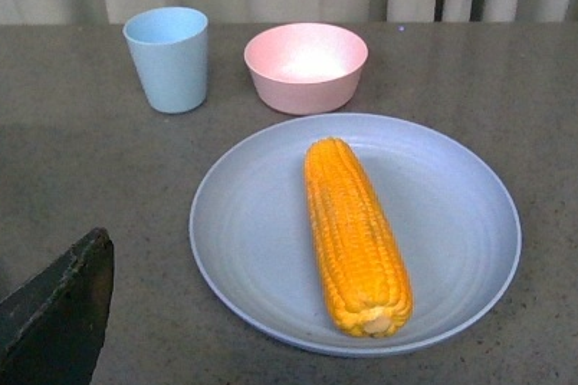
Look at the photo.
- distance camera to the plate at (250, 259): 38.4 centimetres
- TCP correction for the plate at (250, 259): Left 4.2 centimetres, down 20.8 centimetres
